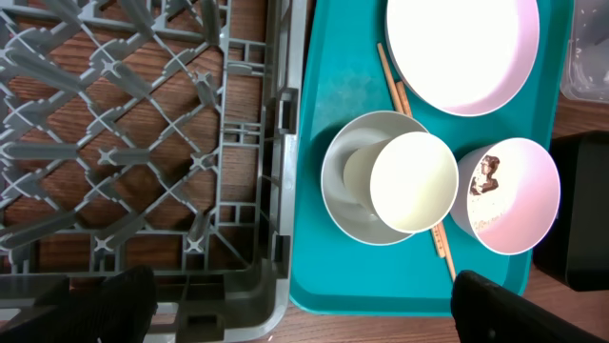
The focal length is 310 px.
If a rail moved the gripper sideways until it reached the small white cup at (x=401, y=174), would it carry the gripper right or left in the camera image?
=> right
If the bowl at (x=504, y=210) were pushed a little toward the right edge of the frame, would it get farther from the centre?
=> yes
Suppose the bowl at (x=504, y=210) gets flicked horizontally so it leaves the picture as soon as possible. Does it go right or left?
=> right
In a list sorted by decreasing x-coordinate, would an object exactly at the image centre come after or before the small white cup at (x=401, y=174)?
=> after
